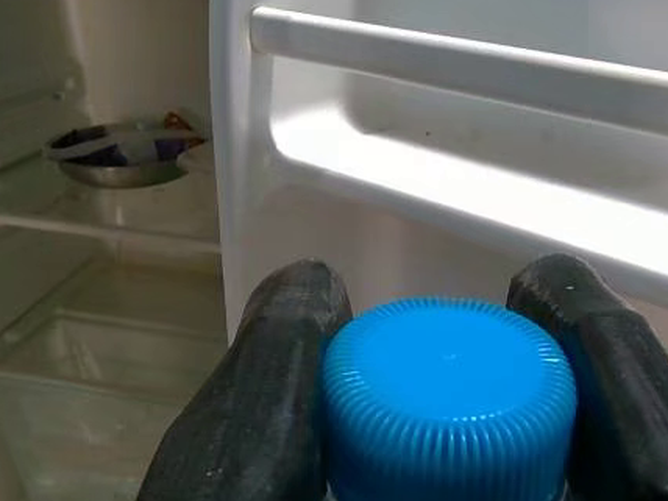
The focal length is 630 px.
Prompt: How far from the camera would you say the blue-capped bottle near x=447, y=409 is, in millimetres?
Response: 63 mm from the camera.

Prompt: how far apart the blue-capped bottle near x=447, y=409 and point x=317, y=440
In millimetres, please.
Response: Around 13 mm.

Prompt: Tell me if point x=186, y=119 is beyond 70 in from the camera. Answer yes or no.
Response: No

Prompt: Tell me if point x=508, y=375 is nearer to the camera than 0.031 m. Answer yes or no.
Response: No

